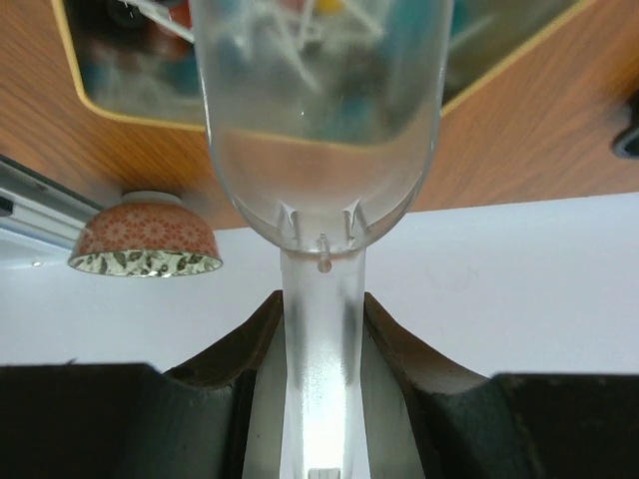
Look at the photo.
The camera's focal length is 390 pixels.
- How far from the camera would you say the point at x=397, y=259 is? Report lengths in m.
= 0.483
- How far from the camera would you say the point at x=555, y=221 is? Report lengths in m.
= 0.488
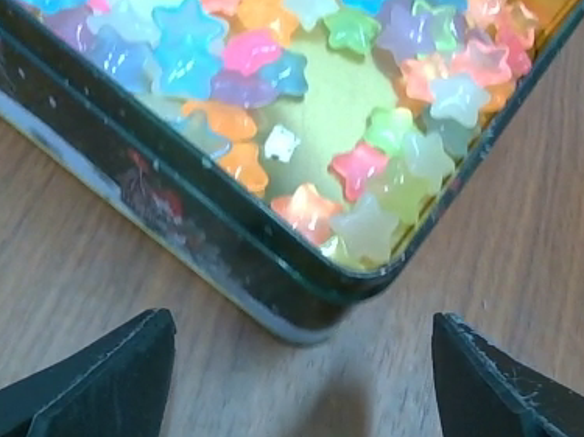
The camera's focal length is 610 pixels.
- How far from the camera would you say the point at x=63, y=6 is? Report lengths in m.
= 0.189
- How far from the camera would you say the point at x=450, y=143 is? Report lengths in m.
= 0.199
